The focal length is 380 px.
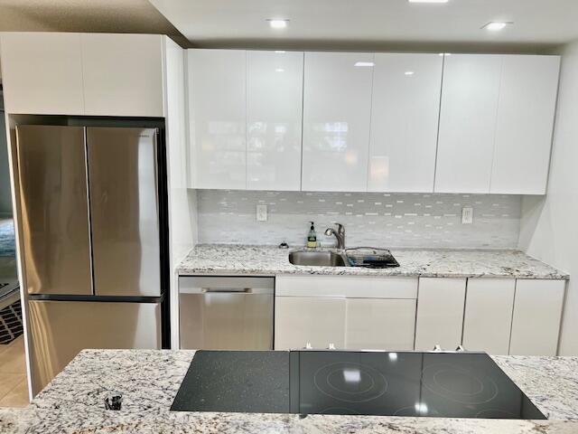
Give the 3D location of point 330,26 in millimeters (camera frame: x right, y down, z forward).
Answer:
(257, -1163, 2344)

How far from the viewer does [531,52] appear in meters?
2.84

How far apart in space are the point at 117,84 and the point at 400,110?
1855 millimetres

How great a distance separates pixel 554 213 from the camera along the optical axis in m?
2.69

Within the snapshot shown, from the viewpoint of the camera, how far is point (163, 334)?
2.60m

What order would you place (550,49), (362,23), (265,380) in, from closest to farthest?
(265,380) → (362,23) → (550,49)

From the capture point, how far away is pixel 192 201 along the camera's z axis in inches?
118

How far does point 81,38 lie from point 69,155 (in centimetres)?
70

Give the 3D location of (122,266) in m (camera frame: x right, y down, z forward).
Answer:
(-1.06, 0.31, 2.43)

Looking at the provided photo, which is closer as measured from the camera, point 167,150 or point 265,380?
point 265,380

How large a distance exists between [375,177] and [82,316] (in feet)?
7.19

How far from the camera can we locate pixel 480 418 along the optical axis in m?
1.07

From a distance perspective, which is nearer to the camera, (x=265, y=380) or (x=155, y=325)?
(x=265, y=380)

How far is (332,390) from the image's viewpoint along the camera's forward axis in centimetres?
119

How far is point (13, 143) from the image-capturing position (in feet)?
7.82

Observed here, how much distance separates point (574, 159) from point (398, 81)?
1.24 m

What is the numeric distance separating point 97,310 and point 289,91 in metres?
1.94

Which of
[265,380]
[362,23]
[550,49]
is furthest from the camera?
[550,49]

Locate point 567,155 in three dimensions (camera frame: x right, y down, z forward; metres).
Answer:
(1.85, -0.41, 2.55)

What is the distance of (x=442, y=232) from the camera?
3.13 meters

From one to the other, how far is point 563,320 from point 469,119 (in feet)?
4.92

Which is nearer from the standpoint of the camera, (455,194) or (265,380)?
(265,380)

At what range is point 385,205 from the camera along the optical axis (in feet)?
10.2
